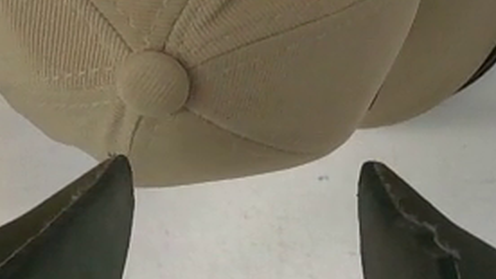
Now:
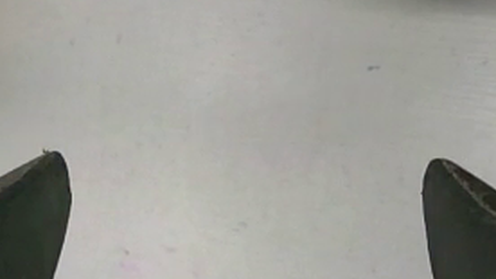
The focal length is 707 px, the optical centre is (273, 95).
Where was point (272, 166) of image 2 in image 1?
[246, 273]
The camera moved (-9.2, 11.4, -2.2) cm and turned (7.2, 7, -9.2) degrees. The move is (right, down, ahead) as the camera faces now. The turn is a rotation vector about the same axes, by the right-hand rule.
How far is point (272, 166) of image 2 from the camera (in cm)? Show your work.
Match in image 1: (246, 273)
Lens distortion: small
With the camera's turn undone = (246, 273) rotated by (-7.2, -7, 9.2) degrees = (119, 360)
Parallax in y = 360 - 166 = 194 px
Pixels from centre = 360 - 95 = 265 px
Depth = (focal length * move down - pixels from centre * move ahead) / parallax = (707 * 11.4 - 265 * (-2.2)) / 194 = (8059.8 - (-583)) / 194 = 8642.8 / 194 = 44.6 cm
